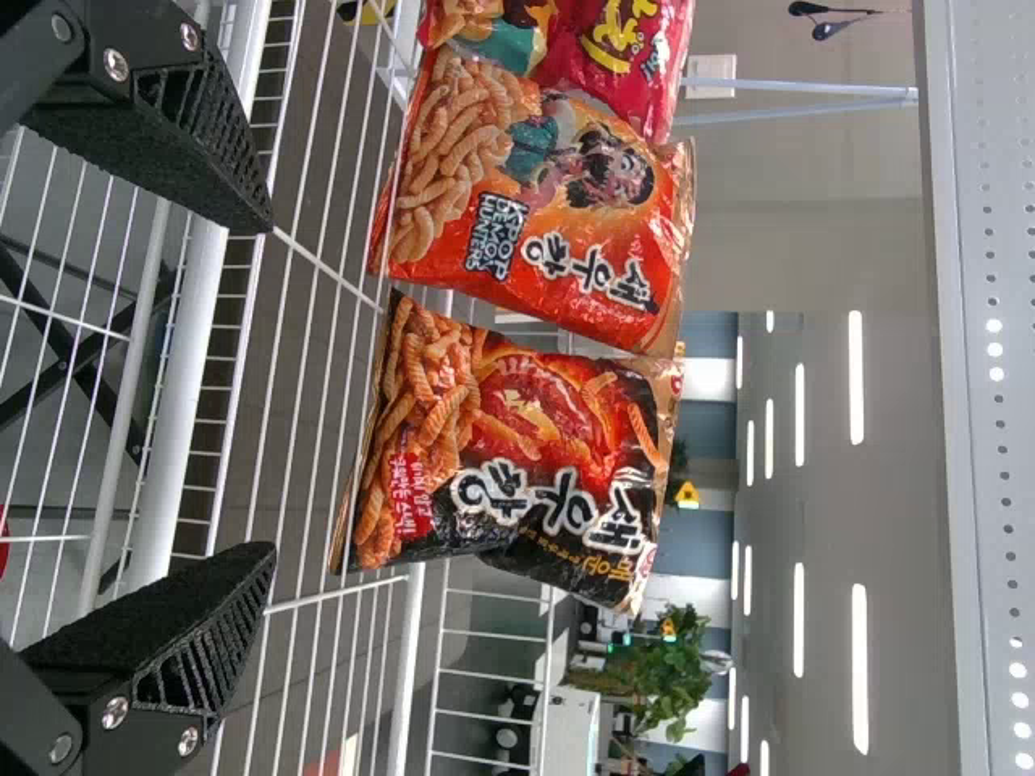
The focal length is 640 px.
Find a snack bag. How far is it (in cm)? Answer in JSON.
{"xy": [534, 206], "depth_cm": 40.4}
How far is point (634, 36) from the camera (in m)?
0.431
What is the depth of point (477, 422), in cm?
37.3
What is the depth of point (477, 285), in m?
0.405
